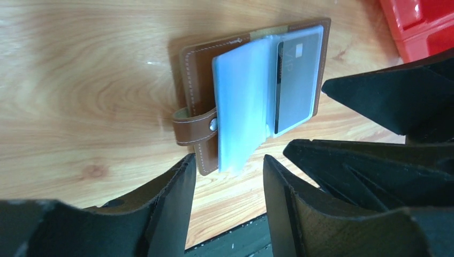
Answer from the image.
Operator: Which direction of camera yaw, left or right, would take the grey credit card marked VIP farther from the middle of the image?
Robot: left
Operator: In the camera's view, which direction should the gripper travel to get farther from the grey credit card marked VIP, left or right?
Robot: left
